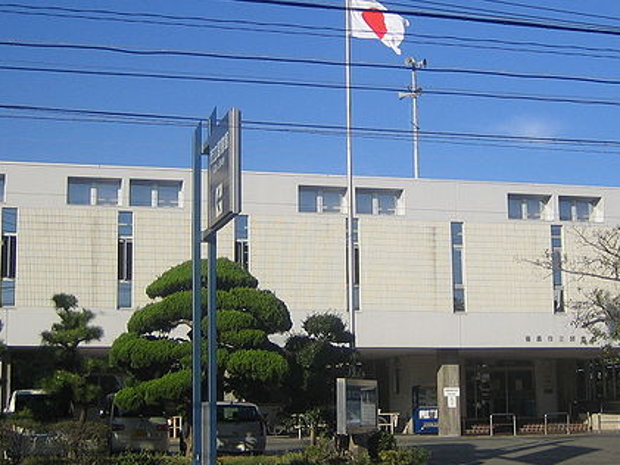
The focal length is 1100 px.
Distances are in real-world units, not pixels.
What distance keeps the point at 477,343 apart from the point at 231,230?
1192 centimetres

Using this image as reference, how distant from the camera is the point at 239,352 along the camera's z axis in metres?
32.0

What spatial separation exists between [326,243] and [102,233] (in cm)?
945

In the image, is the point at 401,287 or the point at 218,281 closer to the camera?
the point at 218,281

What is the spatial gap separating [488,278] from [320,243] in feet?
26.0

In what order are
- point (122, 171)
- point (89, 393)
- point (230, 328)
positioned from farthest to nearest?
point (122, 171)
point (230, 328)
point (89, 393)

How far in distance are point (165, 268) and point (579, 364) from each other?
2278 centimetres

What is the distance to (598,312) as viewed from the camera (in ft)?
132

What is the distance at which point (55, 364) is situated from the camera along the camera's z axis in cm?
2606

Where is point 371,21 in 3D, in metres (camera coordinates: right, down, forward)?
(1.89, -6.45, 33.52)

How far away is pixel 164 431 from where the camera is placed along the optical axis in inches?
1209

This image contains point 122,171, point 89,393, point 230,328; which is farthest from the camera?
point 122,171

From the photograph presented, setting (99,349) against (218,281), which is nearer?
(218,281)

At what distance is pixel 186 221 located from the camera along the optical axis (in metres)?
46.4

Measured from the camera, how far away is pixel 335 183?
48.5 metres

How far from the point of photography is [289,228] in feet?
155

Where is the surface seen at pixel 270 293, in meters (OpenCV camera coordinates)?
(-1.24, 1.92, 34.41)

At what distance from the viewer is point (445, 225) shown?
4899 centimetres

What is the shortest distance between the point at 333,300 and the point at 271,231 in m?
3.97

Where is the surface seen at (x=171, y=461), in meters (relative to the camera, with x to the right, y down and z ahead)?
(-3.14, 5.20, 24.97)

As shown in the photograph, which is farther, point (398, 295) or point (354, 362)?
point (398, 295)

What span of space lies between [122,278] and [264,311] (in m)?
13.9

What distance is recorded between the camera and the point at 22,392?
31.4 meters
